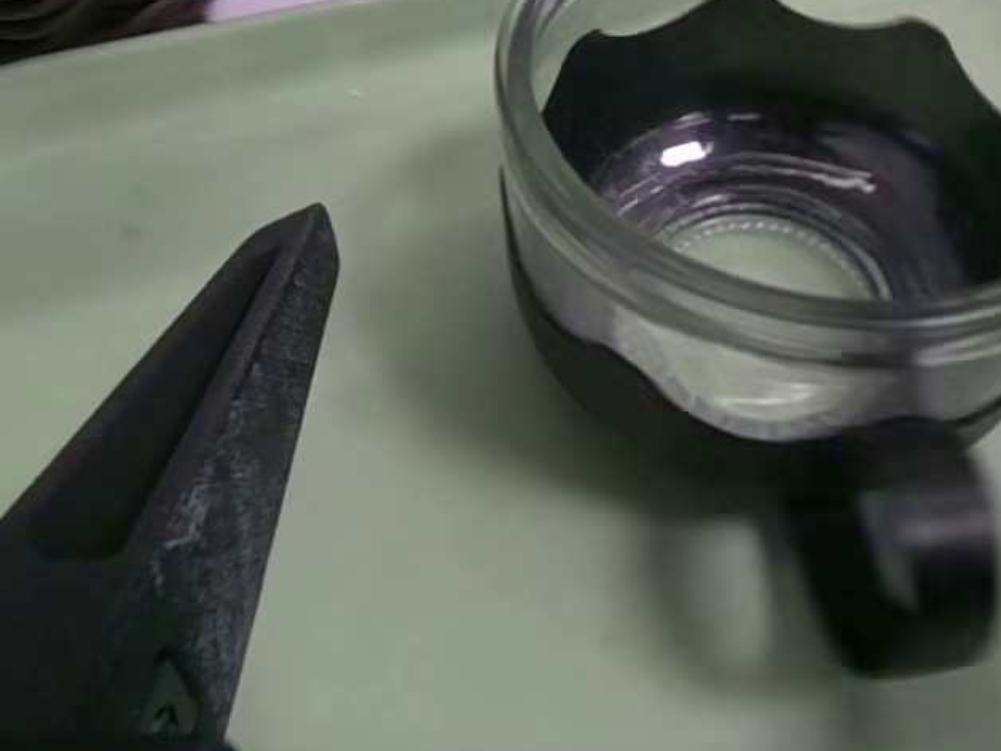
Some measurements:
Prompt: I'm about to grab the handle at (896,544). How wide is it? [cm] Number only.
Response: 2.5

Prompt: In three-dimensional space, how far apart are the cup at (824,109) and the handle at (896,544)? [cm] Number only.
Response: 6.6

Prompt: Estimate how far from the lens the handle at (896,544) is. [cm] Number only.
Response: 11.9

